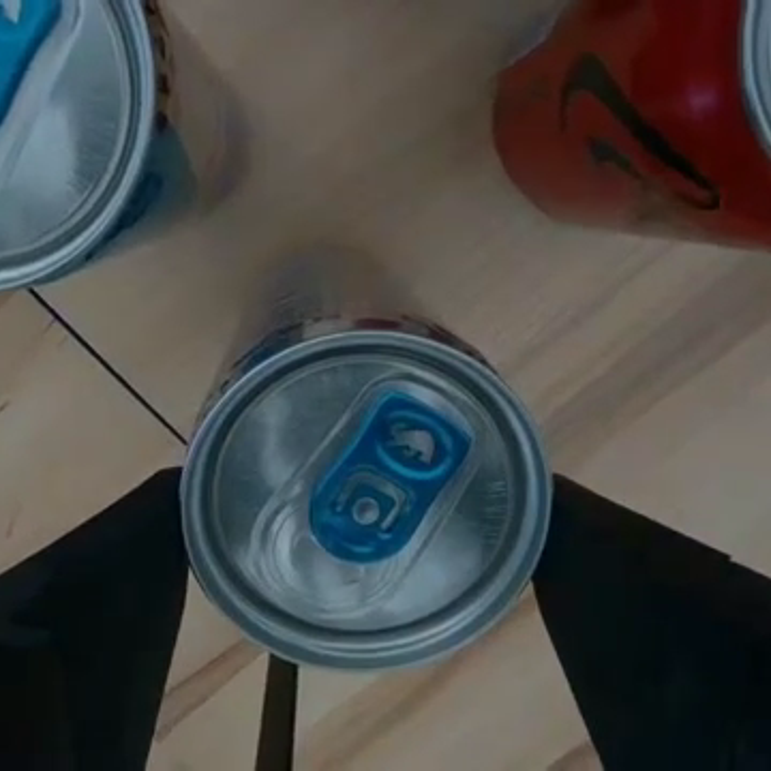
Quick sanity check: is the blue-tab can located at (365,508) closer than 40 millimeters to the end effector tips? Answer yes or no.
Yes.
